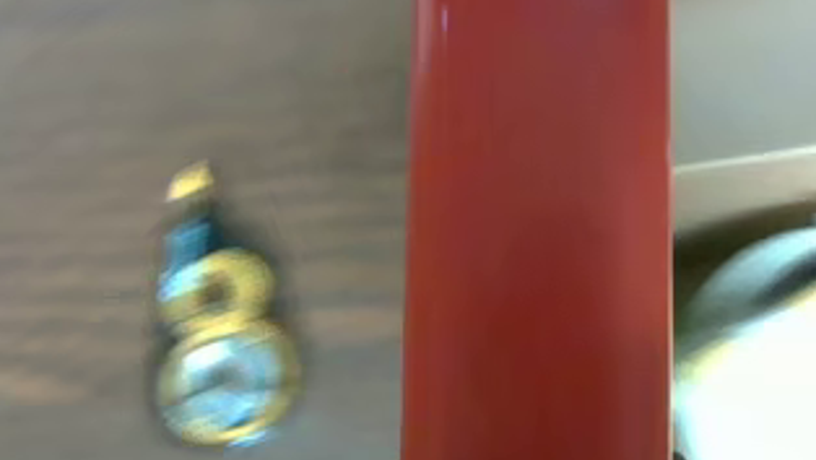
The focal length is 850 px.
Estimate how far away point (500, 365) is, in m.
0.062
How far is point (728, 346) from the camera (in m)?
0.190
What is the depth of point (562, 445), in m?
0.062
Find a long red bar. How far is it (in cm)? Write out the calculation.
Position in the image: (534, 458)
Edge pixels: (409, 241), (669, 241)
Span in the image = 669 - 409 = 260 px
Actual span ≈ 2.0 cm
Depth = focal length · actual span / span in the image = 850 · 2.0 / 260 = 6.5 cm
